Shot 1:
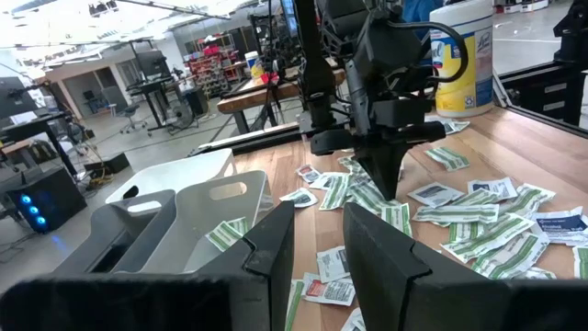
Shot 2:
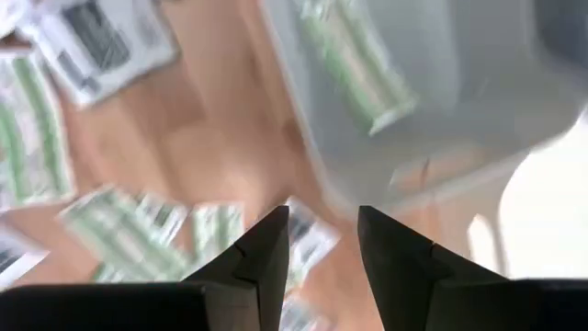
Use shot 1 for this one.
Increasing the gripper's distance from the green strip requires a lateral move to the left.
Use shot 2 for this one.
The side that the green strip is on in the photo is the left.
